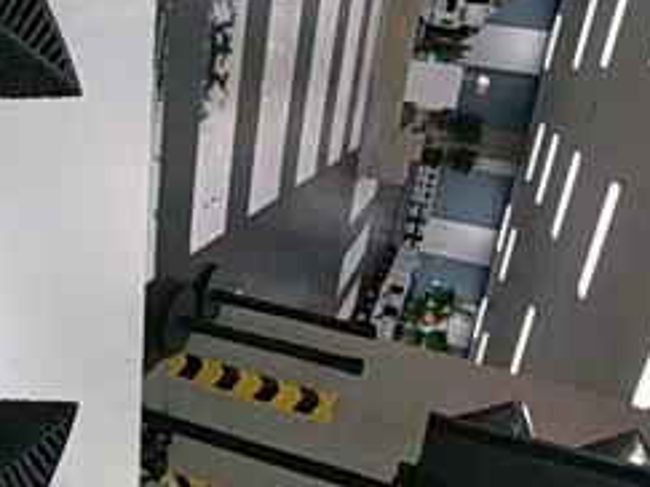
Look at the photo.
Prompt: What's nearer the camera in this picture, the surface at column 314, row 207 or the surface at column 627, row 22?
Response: The surface at column 314, row 207 is the nearer one.

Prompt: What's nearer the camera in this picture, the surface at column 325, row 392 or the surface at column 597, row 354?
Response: The surface at column 325, row 392 is the nearer one.

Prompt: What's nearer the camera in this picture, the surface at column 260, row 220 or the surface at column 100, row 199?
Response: The surface at column 100, row 199 is the nearer one.

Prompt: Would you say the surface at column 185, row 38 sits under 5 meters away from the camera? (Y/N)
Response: Y

